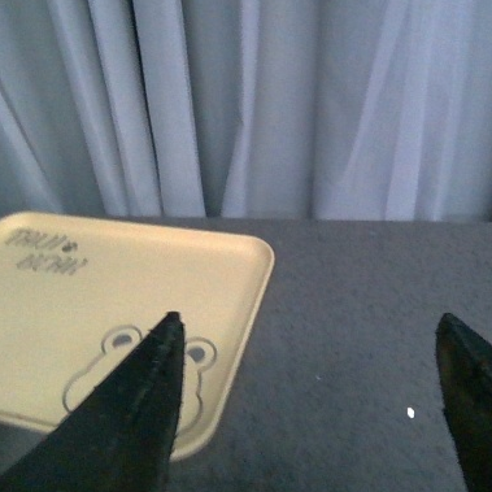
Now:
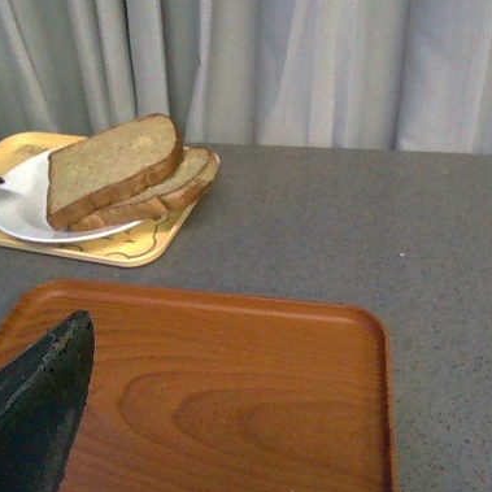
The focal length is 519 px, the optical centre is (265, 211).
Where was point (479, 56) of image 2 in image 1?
out of view
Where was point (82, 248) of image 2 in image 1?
hidden
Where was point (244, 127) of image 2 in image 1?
[299, 197]
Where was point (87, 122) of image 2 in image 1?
[96, 196]
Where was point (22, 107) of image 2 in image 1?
[13, 180]
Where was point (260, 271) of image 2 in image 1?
[362, 458]
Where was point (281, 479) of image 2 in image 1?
out of view
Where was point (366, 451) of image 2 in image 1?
out of view
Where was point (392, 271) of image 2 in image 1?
out of view
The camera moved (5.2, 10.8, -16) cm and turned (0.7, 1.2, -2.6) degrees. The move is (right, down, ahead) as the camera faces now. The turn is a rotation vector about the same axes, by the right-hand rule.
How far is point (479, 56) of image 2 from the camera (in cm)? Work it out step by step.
Match in image 1: out of view, so can't triangulate
Depth by eye ≈ 57.2 cm
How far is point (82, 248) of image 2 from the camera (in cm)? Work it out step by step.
Match in image 1: hidden, so can't triangulate
Depth by eye ≈ 52.1 cm
